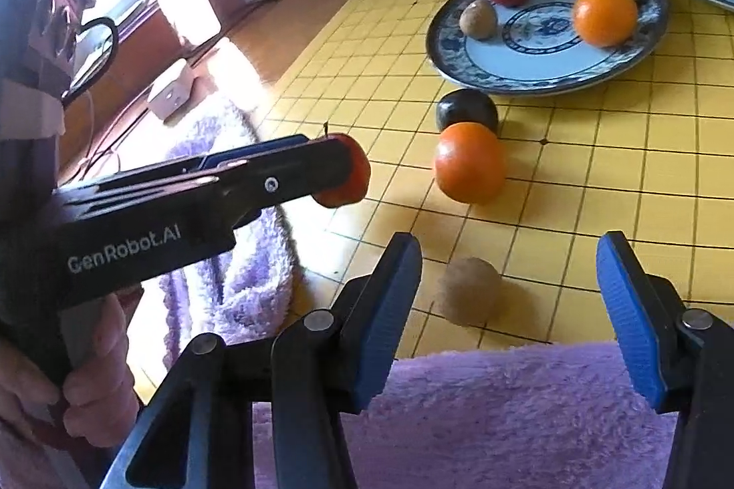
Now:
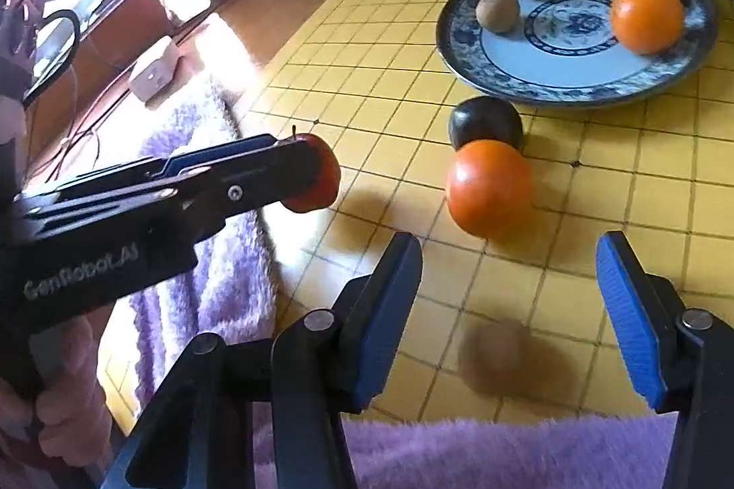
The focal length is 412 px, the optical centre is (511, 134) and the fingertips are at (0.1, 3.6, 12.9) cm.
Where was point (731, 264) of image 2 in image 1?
[680, 216]
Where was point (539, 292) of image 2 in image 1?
[512, 246]
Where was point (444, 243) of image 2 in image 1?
[433, 211]
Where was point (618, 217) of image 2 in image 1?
[579, 182]
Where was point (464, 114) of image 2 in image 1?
[447, 104]
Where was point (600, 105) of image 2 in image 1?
[562, 90]
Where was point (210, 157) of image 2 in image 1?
[245, 153]
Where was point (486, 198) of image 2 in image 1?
[466, 170]
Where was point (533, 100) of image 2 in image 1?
[507, 91]
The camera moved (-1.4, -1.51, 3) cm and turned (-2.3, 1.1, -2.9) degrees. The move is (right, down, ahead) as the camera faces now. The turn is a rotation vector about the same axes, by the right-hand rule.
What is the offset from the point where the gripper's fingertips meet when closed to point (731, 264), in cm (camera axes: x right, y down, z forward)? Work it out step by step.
Same point in image 1: (680, 216)
Lens distortion: too large to triangulate
Depth ~ 12.2 cm
Right of the camera ~ 7.6 cm
Down from the camera ~ 4.5 cm
Offset = (right, down, depth) - fingertips = (7.6, 4.5, 12.2) - (0.1, 3.6, 12.9) = (7.5, 0.9, -0.7) cm
If I closed now, would that point be between the fingertips? no
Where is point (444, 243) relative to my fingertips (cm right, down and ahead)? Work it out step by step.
Same point in image 1: (433, 211)
Lens distortion: small
Without the rotation = (433, 211) rotated by (2.3, -1.1, 2.9) degrees = (422, 190)
Disparity in y = 190 - 243 = -53 px
Pixels from centre = 190 - 134 = 56 px
Depth = (focal length * move down - pixels from centre * move ahead) / disparity = (412 * (-1.51) - 56 * 3) / (-53) = (-622.12 - 168) / (-53) = -790.12 / (-53) = 14.9 cm
Right of the camera ~ -2.5 cm
Down from the camera ~ 4.1 cm
Offset = (right, down, depth) - fingertips = (-2.5, 4.1, 14.9) - (0.1, 3.6, 12.9) = (-2.6, 0.5, 2.0) cm
If I closed now, would that point be between the fingertips? no
